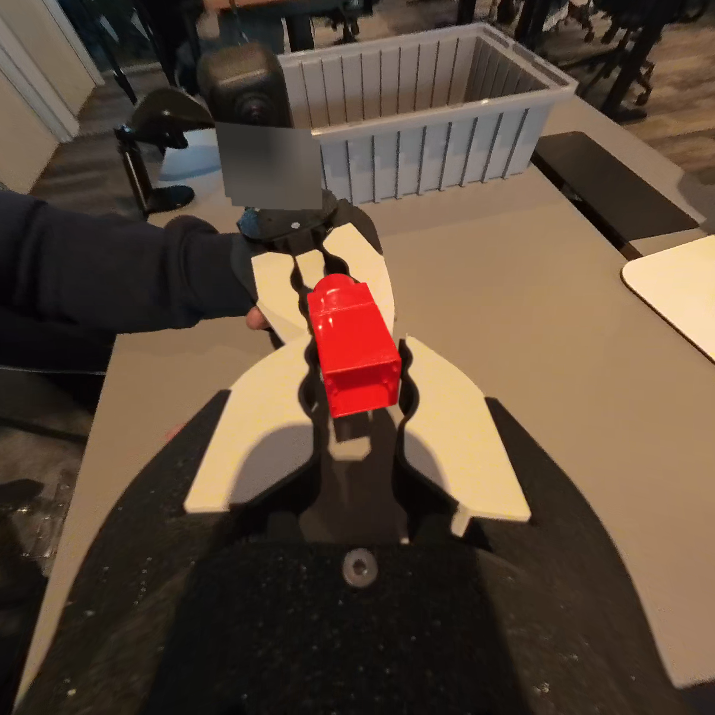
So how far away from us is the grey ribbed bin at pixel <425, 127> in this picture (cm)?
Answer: around 35.8 centimeters
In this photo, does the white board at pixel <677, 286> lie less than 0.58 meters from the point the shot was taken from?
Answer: yes
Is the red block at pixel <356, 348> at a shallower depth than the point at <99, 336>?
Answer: yes
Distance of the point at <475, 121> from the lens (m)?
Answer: around 0.365 meters
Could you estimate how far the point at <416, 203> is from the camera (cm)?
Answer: around 42.2 centimeters
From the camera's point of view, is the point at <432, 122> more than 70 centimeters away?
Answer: no
